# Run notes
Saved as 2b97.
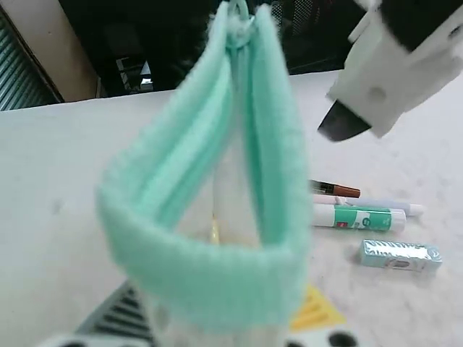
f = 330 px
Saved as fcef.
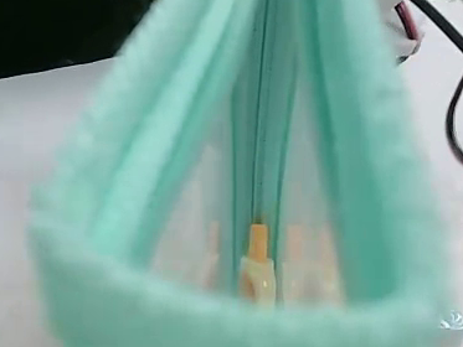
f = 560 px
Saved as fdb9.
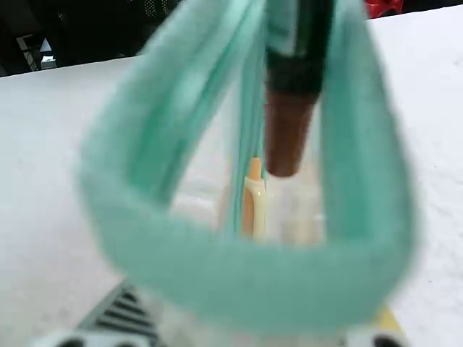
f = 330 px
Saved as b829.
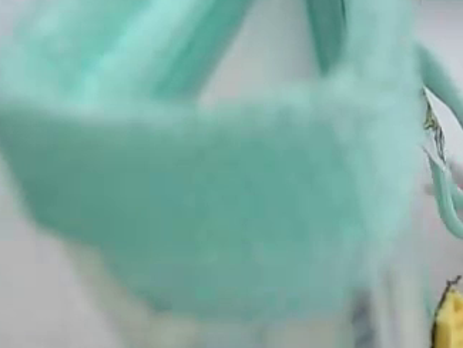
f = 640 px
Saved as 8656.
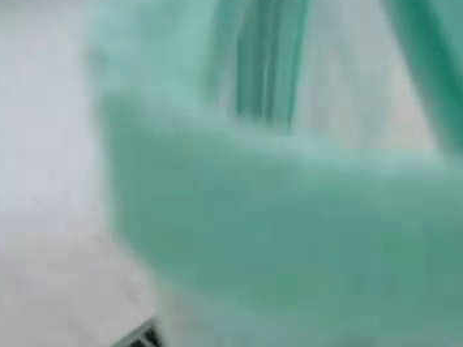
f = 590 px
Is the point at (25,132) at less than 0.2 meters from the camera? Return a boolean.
False
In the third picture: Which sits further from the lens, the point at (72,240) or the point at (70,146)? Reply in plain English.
The point at (70,146) lies farther out.
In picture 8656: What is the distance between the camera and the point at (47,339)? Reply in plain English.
The depth is 0.255 meters.
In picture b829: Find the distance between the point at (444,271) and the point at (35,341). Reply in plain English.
Looks like 0.181 meters.
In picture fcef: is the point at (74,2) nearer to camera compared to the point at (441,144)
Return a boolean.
False
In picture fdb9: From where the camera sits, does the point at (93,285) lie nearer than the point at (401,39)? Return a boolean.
True
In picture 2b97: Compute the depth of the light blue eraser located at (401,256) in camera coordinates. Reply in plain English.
Approximately 0.263 meters.
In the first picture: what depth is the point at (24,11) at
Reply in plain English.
It's 1.073 meters away.
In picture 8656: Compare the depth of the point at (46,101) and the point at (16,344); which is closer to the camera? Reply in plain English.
The point at (16,344), by the look of it.
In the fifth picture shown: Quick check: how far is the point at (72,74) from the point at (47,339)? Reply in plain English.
~0.188 meters
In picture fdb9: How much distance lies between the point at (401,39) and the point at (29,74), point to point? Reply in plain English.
Looks like 0.544 meters.
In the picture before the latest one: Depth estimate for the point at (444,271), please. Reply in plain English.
About 0.294 meters from the camera.
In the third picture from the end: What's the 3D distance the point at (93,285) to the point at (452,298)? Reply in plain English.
0.260 meters or so.
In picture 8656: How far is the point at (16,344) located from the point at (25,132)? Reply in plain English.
Around 0.137 meters.
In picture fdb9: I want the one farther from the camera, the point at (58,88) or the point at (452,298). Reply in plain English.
That would be the point at (58,88).
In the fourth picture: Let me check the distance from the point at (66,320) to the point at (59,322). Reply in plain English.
Close to 0.003 meters.
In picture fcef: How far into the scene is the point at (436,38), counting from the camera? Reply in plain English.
0.508 meters or so.
